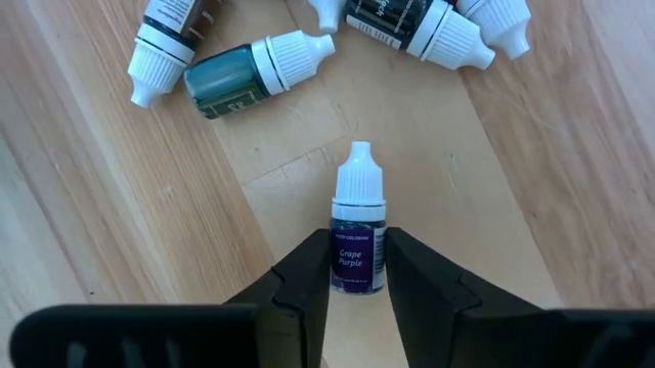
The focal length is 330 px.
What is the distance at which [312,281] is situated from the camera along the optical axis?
6.9 cm

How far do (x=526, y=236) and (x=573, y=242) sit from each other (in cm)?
1.6

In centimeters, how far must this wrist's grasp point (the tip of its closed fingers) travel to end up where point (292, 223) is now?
2.8

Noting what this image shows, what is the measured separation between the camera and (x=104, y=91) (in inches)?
4.88

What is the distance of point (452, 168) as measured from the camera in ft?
0.383

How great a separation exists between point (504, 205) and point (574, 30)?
0.064 meters

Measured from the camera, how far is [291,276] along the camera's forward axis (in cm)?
7.1

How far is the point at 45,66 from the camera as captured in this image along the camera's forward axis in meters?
0.125

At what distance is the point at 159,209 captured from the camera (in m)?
0.125

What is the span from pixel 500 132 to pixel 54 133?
0.166 meters

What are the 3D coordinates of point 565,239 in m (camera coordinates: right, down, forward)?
(0.083, 0.019, 0.116)

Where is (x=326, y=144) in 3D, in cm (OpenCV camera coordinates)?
(-0.1, -1.5, 11.9)

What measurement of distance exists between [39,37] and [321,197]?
0.404ft

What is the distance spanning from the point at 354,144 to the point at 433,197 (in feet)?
0.114

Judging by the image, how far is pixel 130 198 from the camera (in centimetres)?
12.6

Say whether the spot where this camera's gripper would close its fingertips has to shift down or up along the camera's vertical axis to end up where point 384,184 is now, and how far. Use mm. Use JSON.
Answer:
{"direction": "up", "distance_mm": 20}

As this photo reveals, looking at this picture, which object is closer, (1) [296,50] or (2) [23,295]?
(1) [296,50]

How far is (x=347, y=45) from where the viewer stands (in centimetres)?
11.6

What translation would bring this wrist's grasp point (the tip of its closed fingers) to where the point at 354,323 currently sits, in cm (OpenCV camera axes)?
(-0.1, 3.2, 1.3)

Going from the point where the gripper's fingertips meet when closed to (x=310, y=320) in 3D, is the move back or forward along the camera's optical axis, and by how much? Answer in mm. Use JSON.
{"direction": "back", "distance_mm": 43}

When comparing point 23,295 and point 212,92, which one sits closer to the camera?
point 212,92

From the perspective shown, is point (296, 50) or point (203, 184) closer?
point (296, 50)

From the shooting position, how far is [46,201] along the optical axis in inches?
5.05

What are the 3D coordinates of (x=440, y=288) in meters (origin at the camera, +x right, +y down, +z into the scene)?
(0.022, 0.020, 0.066)
